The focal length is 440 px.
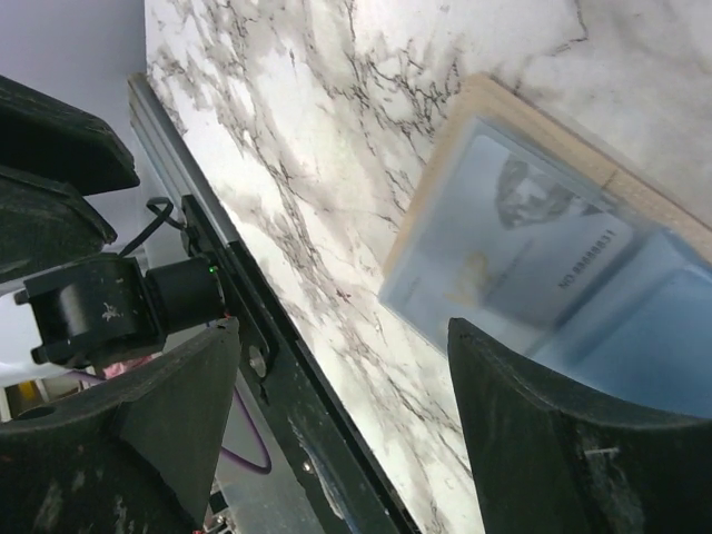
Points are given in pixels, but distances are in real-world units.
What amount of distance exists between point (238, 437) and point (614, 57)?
21.07 inches

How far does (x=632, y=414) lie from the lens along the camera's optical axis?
0.065 meters

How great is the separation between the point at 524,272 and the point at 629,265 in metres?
0.032

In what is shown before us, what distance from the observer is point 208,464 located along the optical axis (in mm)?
116

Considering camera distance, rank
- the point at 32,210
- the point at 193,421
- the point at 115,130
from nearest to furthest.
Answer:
the point at 32,210 → the point at 193,421 → the point at 115,130

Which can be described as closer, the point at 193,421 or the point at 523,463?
the point at 523,463

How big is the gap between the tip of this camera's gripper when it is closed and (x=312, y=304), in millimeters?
152

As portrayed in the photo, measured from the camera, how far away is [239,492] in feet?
2.054

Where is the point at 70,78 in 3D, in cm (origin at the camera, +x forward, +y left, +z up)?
(48.5, 32.6, 21.6)

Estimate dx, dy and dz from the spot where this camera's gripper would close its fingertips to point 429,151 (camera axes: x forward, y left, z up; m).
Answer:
(0.030, -0.035, 0.068)

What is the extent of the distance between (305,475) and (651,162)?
36.6 cm

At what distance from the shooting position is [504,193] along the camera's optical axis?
0.141 m

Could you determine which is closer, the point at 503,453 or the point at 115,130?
the point at 503,453

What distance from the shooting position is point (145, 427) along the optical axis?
0.083 metres

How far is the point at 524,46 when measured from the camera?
13.6 centimetres

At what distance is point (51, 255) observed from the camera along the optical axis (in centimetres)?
8.2

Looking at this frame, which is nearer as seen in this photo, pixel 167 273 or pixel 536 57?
pixel 536 57

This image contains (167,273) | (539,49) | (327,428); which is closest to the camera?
(539,49)

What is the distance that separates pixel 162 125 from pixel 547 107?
439 millimetres

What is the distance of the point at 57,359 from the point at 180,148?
0.233 meters

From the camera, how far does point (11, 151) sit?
0.090 meters

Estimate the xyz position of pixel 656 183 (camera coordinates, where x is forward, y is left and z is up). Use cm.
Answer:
(11.7, -8.1, 2.4)

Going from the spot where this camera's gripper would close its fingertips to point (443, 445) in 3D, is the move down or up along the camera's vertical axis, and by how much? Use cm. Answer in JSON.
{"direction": "down", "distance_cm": 7.1}

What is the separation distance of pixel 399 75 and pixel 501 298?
10.1cm

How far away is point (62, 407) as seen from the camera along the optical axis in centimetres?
7.6

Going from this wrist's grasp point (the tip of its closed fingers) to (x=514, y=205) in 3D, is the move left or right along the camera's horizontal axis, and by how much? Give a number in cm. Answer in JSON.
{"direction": "right", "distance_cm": 5.6}

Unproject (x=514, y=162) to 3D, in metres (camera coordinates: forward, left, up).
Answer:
(0.136, -0.048, 0.033)
